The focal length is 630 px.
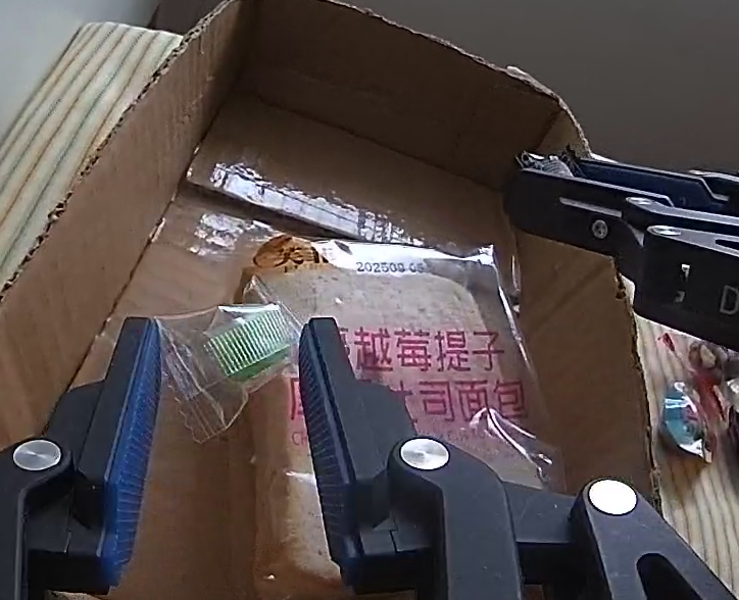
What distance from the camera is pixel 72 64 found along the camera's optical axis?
0.280 meters

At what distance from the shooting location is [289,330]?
13.9 cm

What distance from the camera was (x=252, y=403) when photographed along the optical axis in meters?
0.168

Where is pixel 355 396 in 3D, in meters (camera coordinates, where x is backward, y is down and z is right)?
(-0.098, 0.015, -0.002)

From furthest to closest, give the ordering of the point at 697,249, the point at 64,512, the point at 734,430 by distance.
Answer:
1. the point at 734,430
2. the point at 697,249
3. the point at 64,512

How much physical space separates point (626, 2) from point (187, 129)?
2.361 ft

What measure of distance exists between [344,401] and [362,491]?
0.74 inches

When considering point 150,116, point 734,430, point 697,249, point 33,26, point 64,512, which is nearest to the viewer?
point 64,512

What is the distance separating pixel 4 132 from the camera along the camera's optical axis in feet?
0.766

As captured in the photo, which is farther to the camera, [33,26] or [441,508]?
[33,26]

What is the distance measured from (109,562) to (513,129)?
277 mm

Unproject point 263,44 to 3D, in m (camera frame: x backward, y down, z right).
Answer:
(-0.279, -0.121, -0.048)

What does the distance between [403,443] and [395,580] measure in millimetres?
20

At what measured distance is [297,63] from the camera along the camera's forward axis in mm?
287

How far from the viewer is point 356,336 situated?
180mm

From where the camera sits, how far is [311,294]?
185mm

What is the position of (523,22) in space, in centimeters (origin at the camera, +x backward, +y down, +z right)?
(-74.4, -34.4, 21.3)

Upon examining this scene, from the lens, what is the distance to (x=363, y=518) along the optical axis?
7.9 cm

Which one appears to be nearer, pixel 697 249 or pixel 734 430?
pixel 697 249

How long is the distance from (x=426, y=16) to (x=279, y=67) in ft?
1.713

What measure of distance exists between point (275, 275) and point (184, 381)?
67 mm

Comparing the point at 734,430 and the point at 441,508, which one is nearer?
the point at 441,508

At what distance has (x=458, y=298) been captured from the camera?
0.660ft
